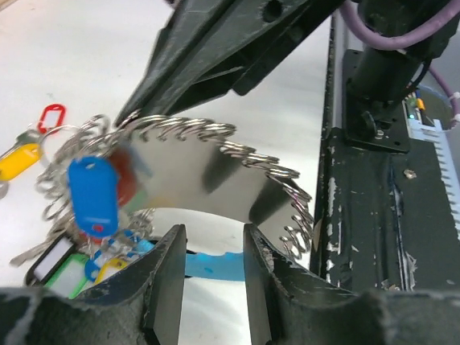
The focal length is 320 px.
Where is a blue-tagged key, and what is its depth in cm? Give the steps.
Pixel: (91, 174)
Endpoints: (70, 197), (116, 196)
Size in the image = √((116 − 70)² + (197 − 196)²) = 46 px
True size ≈ 2.0 cm
Depth = focal length × true size ÷ size in the image = 320 × 2.0 ÷ 46 = 13.9 cm
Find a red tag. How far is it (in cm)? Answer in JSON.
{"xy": [47, 124], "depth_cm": 32.9}
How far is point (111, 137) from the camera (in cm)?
13.5
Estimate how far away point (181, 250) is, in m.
0.126
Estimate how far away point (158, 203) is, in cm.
15.8
